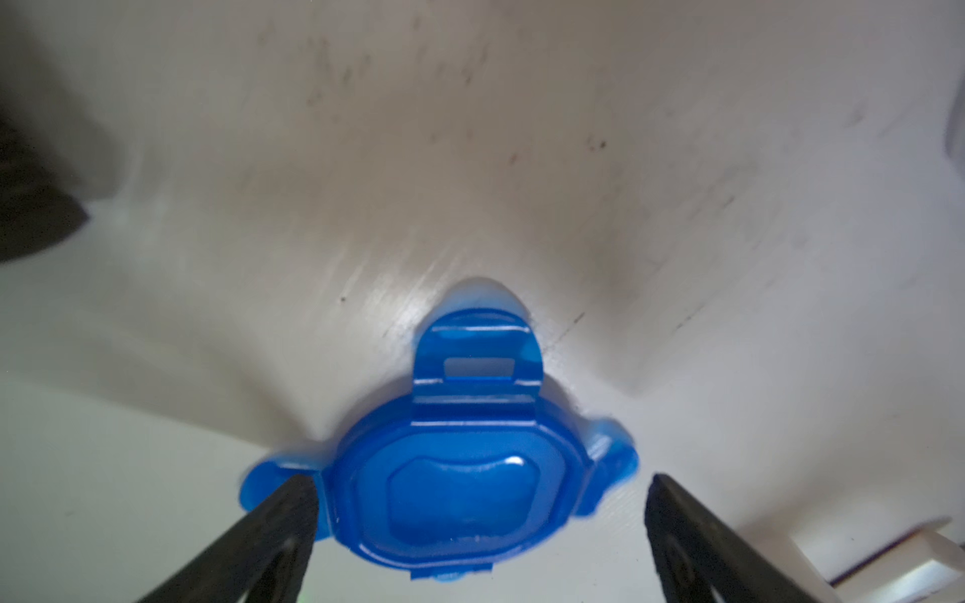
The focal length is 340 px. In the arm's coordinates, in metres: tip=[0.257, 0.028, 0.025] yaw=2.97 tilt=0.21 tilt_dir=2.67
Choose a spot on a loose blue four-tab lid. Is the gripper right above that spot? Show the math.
Loose blue four-tab lid: pixel (459, 496)
Where the gripper would land: (477, 469)
Offset right in the image ≈ -0.005 m
Offset up in the image ≈ -0.012 m
Image right, in the arm's axes = (cos(yaw), sin(yaw)) = (cos(2.97), sin(2.97)) = (-0.985, 0.171)
Image up, in the arm's axes = (-sin(yaw), cos(yaw)) = (-0.171, -0.985)
Move = offset right · image right + offset up · image up = -0.005 · (-0.985, 0.171) + (-0.012) · (-0.171, -0.985) = (0.007, 0.011) m
Goal = tip + move = (0.257, 0.028) + (0.007, 0.011) = (0.264, 0.039) m
Length of the move = √(0.007² + 0.011²) = 0.013 m
Lined up (within 0.02 m)? 0.013 < 0.02, so yes
